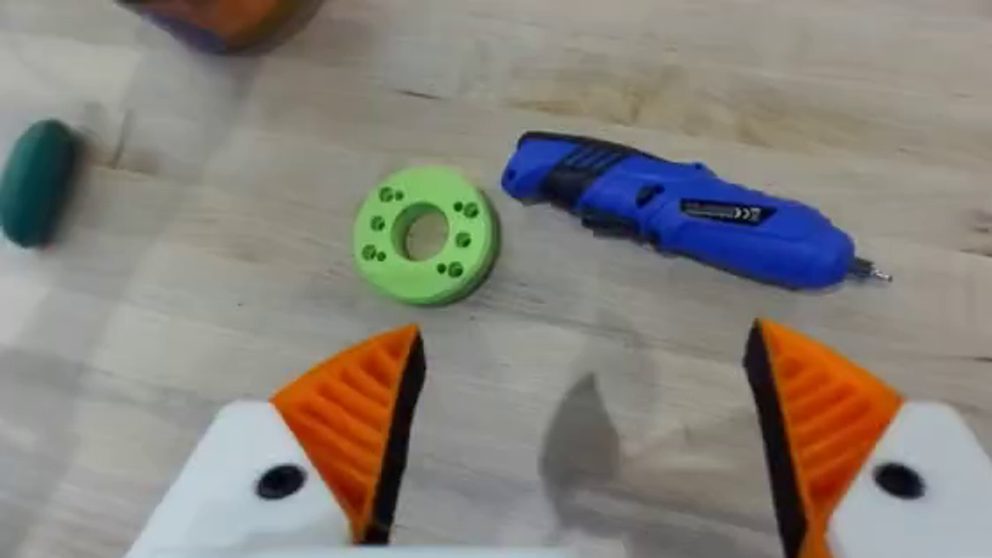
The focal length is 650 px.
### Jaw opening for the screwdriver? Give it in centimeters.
about 5.2 cm

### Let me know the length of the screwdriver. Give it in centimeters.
about 21.9 cm

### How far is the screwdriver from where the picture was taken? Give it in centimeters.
about 35.8 cm

